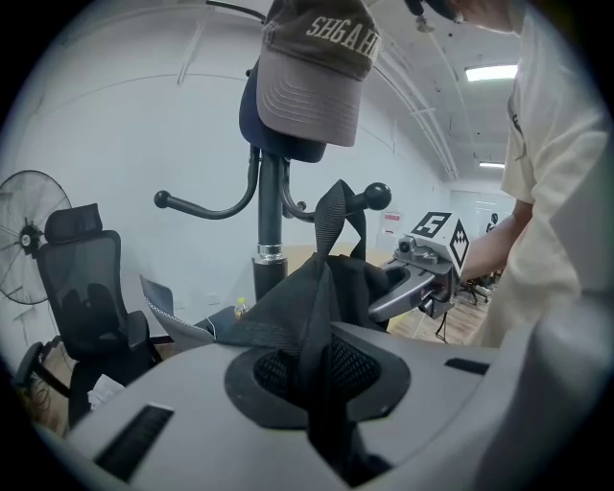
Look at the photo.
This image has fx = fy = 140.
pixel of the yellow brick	not in view
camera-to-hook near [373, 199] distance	10.0 cm
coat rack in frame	YES
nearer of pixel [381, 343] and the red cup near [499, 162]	no red cup in this image
